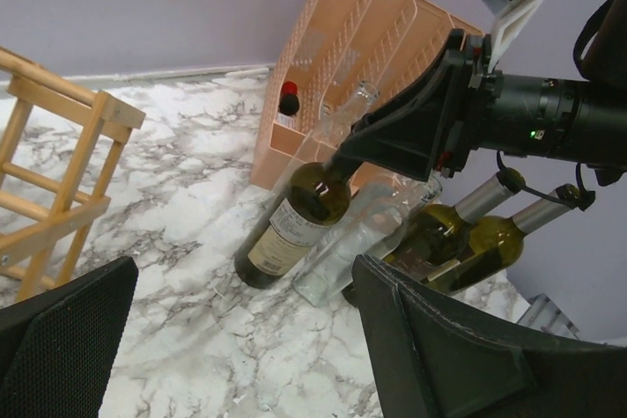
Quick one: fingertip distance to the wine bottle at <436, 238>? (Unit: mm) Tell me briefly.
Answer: About 374 mm straight-line.
